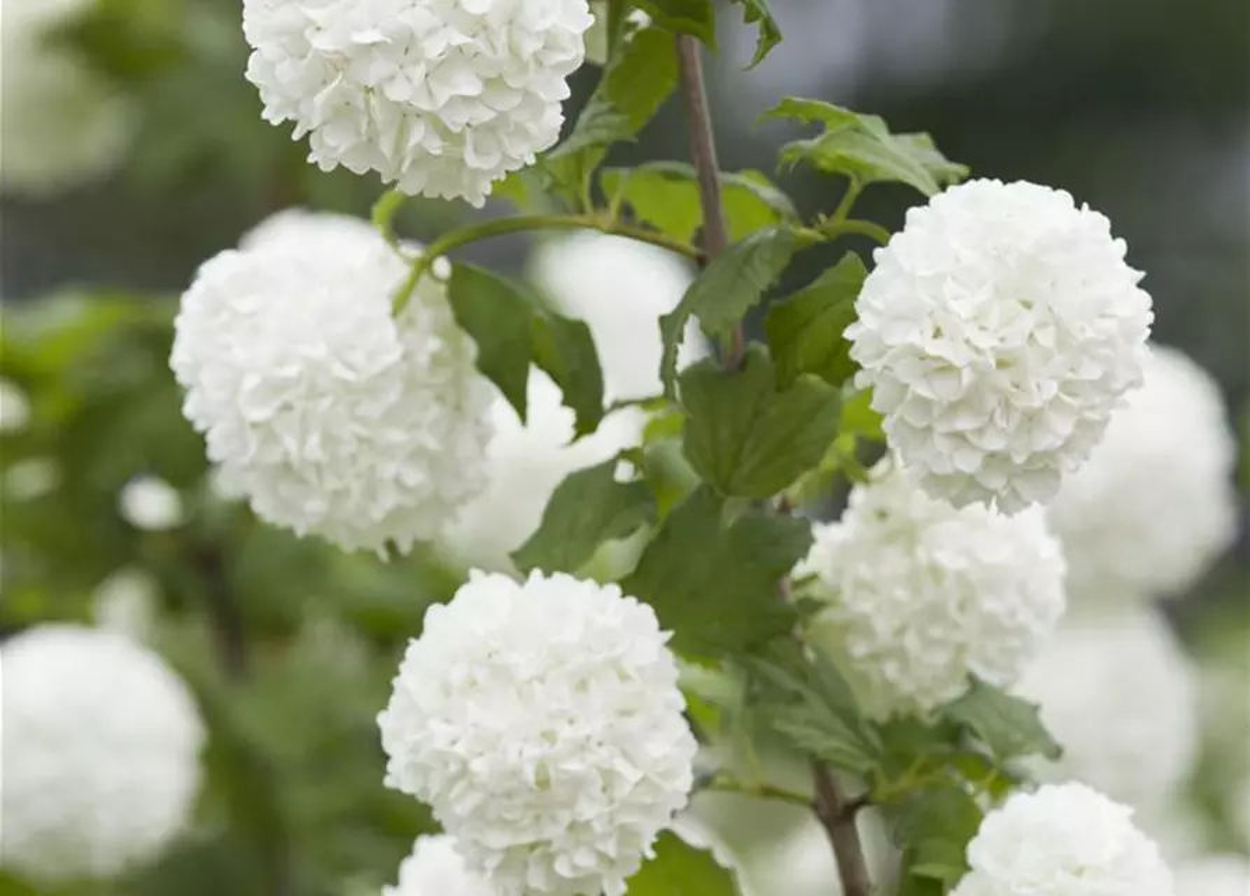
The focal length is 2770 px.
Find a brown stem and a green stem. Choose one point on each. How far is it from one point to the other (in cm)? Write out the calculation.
Brown stem: pixel (706, 170), depth ≈ 56.9 cm
Green stem: pixel (527, 226), depth ≈ 57.2 cm
Offset in the image plane ≈ 3.9 cm
Depth offset = 57.2 − 56.9 = 0.3 cm
Total distance = √(offset in the image plane² + depth offset²) = √(3.9² + 0.3²) = 3.9 cm
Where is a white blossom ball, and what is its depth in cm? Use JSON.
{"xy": [333, 389], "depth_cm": 58.1}
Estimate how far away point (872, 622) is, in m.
0.608
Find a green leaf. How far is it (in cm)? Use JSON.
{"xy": [865, 147], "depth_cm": 54.0}
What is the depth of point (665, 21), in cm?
54.5
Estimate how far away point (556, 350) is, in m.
0.592
